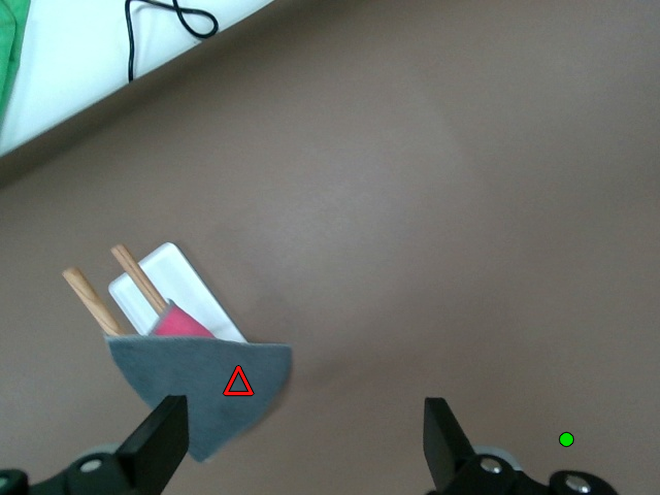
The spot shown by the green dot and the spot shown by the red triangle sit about 17.2 inches from each other.
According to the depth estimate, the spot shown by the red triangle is 18.5 inches from the camera.
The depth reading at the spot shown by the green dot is 20.8 inches.
